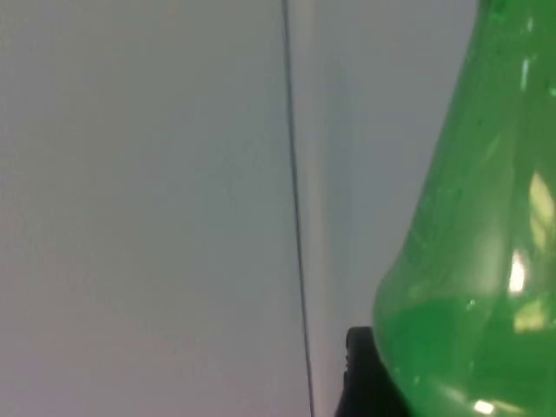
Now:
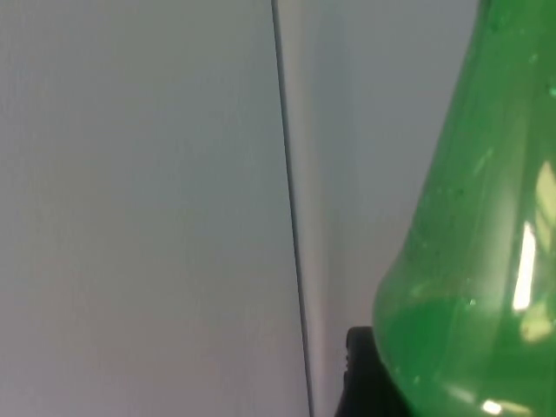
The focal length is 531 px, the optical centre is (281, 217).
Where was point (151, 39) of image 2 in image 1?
[239, 397]
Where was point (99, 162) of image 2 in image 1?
out of view
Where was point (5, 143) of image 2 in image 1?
out of view
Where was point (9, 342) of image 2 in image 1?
out of view
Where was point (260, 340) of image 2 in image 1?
out of view
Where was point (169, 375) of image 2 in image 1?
out of view
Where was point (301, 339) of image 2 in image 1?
out of view
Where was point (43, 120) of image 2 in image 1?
out of view
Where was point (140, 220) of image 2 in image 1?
out of view
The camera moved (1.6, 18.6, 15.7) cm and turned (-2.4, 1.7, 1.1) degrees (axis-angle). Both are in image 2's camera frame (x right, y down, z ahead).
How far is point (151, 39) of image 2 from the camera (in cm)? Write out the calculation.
Same point in image 1: (239, 397)
Lens distortion: small
Corrected for the turn = (239, 397) rotated by (2.4, -1.7, -1.1) degrees = (227, 374)
Shift in y = 374 - 39 = 335 px
Pixels from centre = 374 - 217 = 157 px
Depth = (focal length × move down - pixels from centre × move ahead) / shift = (531 × 18.6 - 157 × 15.7) / 335 = (9876.6 - 2464.9) / 335 = 7411.7 / 335 = 22.1 cm
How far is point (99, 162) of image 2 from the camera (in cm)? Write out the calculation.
Same point in image 1: out of view, so can't triangulate
Estimated depth ≈ 22.9 cm
